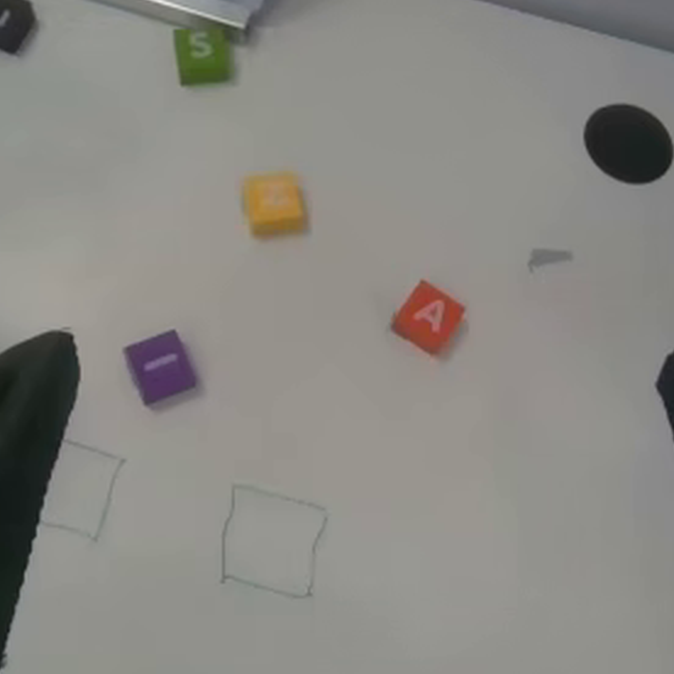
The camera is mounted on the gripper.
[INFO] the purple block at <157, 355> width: 3.0 cm
